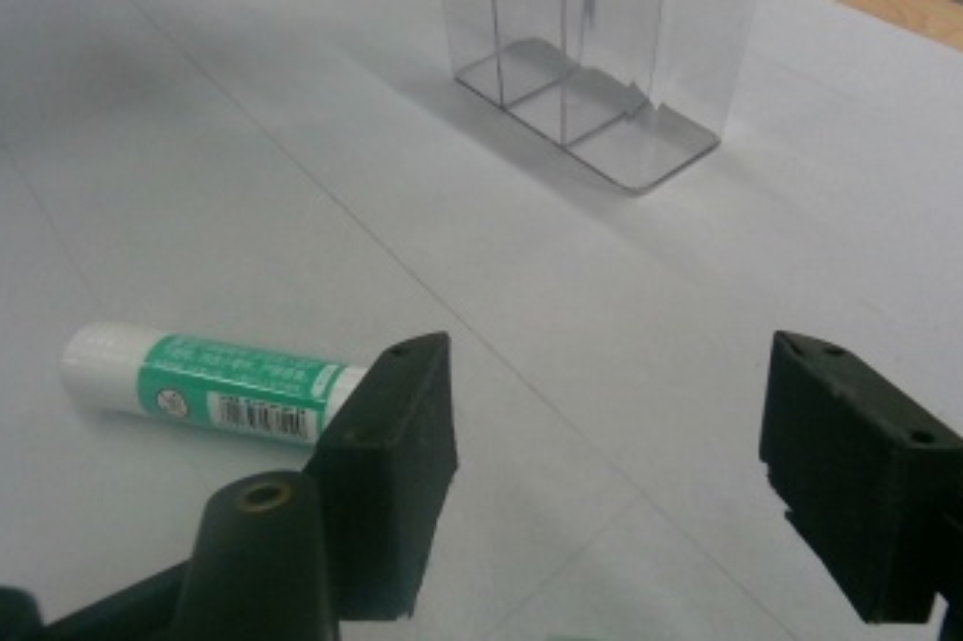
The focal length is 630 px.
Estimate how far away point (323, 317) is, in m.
0.21
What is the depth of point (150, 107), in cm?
29.3
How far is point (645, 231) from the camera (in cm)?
23.9
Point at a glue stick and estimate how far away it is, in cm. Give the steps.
Location: (142, 369)
Edge pixels: (202, 423), (217, 343)
Size in pixels = √((217 − 202)² + (423 − 343)²) = 81 px
True size ≈ 2.2 cm
Distance = focal length × true size ÷ size in pixels = 630 × 2.2 ÷ 81 = 17.1 cm
